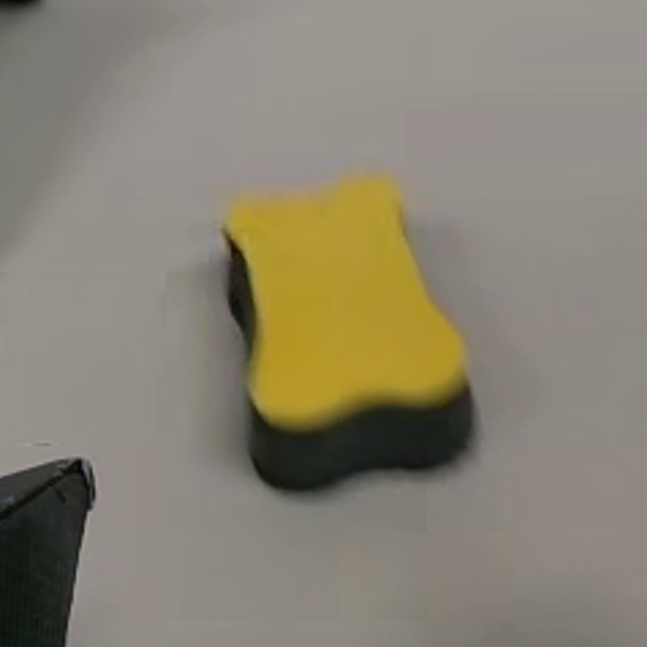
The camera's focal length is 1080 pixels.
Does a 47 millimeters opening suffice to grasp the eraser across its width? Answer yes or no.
yes
